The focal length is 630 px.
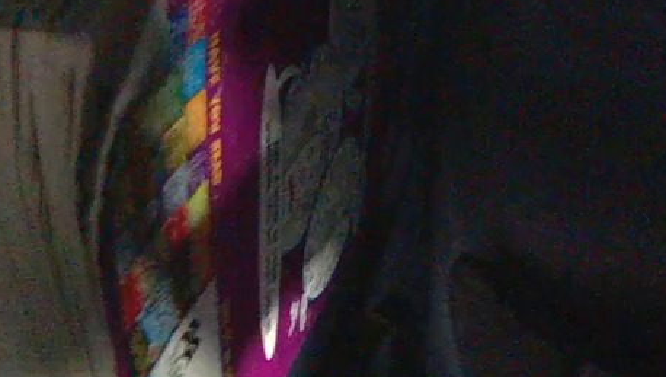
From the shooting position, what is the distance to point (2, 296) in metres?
0.080

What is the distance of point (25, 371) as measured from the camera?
0.284 feet

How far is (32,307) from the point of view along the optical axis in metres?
0.080

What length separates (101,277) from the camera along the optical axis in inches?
2.91

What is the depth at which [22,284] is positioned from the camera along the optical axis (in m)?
0.078

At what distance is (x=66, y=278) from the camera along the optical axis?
75 mm

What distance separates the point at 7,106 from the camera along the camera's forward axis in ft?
0.216

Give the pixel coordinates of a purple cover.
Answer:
(226,258)

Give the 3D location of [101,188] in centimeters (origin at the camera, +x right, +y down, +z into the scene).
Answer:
(-2.7, 0.0, 7.1)

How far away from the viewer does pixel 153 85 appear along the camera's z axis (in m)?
0.073
